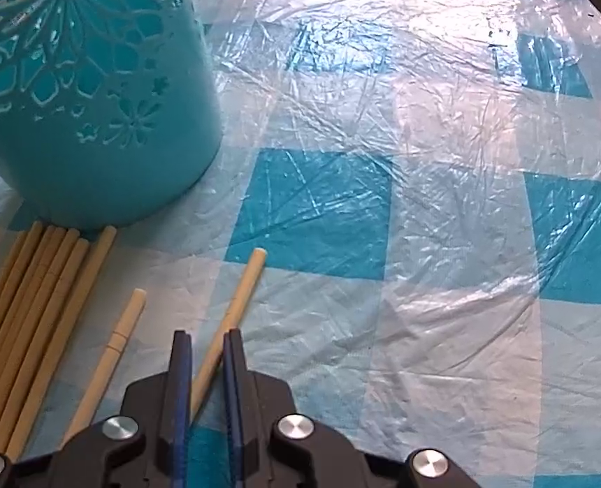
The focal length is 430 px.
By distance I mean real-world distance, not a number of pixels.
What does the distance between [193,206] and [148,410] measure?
0.303 ft

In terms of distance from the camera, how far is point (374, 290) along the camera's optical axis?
13.6cm

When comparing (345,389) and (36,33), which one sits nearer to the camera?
(36,33)

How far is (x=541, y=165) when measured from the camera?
0.158 m

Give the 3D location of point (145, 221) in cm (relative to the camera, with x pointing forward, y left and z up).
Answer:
(15.9, 6.0, 0.9)

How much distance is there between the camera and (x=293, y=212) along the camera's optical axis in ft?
0.512

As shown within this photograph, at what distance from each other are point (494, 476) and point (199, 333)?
10.2 centimetres

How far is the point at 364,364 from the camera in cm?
12.3

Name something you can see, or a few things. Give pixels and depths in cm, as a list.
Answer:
- checked tablecloth (320, 212): 15.5 cm
- teal basket (42, 38): 8.6 cm
- table (453, 206): 15.1 cm
- lone pale chopstick (114, 345): 12.6 cm

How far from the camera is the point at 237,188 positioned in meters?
0.165

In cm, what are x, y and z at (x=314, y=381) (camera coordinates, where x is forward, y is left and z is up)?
(12.1, -0.5, -4.0)

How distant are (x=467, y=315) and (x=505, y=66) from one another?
0.143 metres

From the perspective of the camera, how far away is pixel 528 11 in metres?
0.224

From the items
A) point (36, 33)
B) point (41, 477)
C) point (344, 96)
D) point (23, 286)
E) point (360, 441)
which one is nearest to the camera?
point (41, 477)

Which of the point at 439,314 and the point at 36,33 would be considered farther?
the point at 439,314

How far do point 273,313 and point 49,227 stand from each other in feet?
0.340

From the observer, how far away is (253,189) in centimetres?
16.4

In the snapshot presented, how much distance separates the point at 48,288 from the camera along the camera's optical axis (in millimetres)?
141
